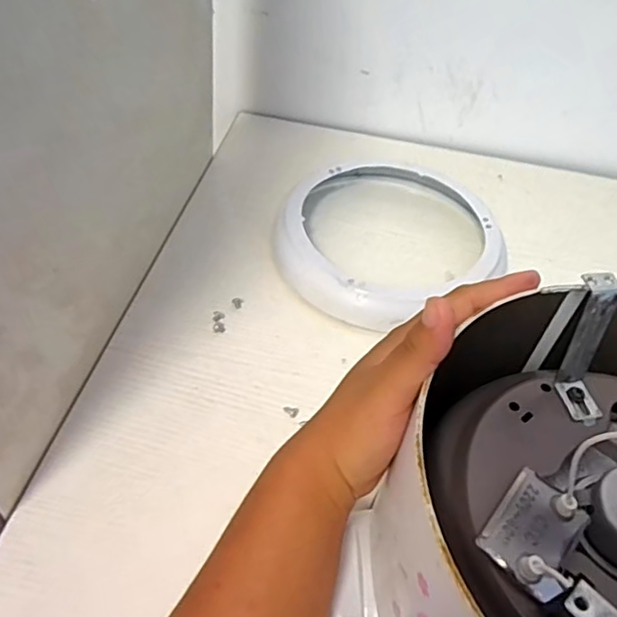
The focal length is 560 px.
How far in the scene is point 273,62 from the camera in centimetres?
61.3

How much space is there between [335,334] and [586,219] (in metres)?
0.315

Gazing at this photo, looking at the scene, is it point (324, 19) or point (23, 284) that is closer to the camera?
point (23, 284)

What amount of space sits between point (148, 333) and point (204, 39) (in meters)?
0.260

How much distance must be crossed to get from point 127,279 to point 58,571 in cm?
20.8

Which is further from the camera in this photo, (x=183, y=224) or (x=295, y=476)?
(x=183, y=224)

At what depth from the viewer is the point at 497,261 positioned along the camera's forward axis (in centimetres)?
47.5

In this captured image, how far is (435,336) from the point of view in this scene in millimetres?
233

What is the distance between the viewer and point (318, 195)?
55.9 centimetres

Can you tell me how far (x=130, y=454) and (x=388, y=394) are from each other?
0.196 metres

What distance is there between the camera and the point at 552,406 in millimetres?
274

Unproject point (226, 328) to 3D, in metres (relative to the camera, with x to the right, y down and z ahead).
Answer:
(-0.064, 0.016, 0.435)

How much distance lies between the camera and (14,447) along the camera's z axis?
0.316 m

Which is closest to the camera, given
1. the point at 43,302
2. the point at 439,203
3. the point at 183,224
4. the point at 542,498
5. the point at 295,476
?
the point at 542,498

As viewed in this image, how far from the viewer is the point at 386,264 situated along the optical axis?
503mm

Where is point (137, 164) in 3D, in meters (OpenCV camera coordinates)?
(-0.121, -0.102, 0.396)

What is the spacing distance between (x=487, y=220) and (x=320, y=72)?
0.846ft

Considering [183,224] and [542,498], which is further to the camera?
[183,224]

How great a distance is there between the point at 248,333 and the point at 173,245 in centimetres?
12.0

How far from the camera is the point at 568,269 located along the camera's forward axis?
0.518 m

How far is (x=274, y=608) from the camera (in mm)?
234

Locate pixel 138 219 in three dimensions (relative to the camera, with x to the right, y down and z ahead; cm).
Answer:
(-12.7, -6.6, 42.1)

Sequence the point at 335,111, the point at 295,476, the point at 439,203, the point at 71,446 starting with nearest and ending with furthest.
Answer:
the point at 295,476, the point at 71,446, the point at 439,203, the point at 335,111
